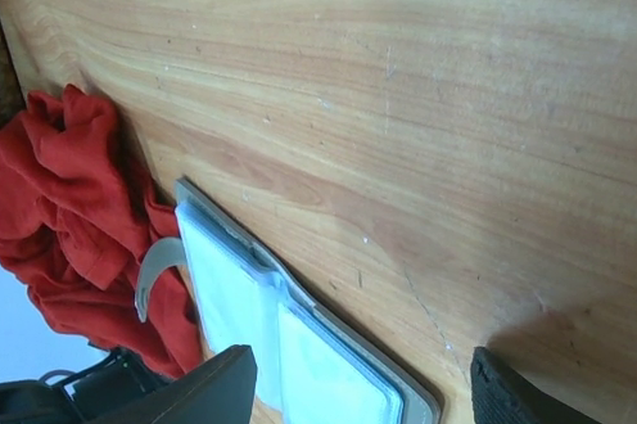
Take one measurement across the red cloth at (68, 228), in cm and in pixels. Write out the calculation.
True span ~ 16.1 cm
Edge pixels: (9, 122), (138, 353)
Span in pixels = sqrt((138 - 9)**2 + (353 - 122)**2) = 265 px
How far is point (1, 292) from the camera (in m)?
0.726
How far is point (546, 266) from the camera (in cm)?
11.9
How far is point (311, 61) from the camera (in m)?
0.144
